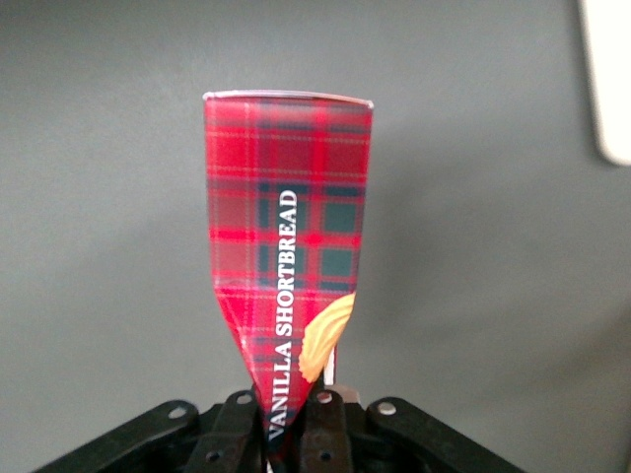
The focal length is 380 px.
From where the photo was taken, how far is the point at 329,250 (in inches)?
3.80

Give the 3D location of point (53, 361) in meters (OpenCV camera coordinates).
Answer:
(-0.299, 0.135, 0.429)

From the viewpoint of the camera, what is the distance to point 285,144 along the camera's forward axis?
88mm

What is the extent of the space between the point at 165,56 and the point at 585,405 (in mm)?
619

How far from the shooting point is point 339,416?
106 millimetres

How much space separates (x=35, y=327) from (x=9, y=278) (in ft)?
0.197

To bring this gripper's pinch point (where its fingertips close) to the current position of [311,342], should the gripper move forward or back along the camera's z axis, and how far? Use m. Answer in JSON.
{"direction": "back", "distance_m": 0.060}

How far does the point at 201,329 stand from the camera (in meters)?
0.426

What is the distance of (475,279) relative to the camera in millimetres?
424

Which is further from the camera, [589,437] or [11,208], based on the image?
[589,437]

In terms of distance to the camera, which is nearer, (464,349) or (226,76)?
(226,76)

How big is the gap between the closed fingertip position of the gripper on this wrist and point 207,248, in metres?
0.263

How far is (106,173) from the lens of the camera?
1.233 ft

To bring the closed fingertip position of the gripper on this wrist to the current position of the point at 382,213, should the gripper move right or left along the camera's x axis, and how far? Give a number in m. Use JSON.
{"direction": "right", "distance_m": 0.079}

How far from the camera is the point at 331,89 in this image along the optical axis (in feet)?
1.194

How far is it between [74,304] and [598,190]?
0.574 metres

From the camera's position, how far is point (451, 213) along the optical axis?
0.402 meters

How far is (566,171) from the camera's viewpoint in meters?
0.395

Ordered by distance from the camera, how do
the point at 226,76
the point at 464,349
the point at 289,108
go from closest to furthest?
1. the point at 289,108
2. the point at 226,76
3. the point at 464,349

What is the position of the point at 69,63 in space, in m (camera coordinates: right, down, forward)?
(-0.228, -0.163, 0.348)

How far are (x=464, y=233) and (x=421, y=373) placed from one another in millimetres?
176

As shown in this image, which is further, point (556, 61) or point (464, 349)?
point (464, 349)

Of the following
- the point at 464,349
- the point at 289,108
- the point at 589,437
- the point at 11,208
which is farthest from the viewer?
the point at 589,437

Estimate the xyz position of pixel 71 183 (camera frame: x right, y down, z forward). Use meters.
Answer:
(-0.245, -0.057, 0.377)

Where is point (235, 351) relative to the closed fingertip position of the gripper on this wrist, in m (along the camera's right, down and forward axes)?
(-0.083, 0.073, 0.272)

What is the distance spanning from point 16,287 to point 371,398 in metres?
0.414

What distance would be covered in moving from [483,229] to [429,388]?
0.203 m
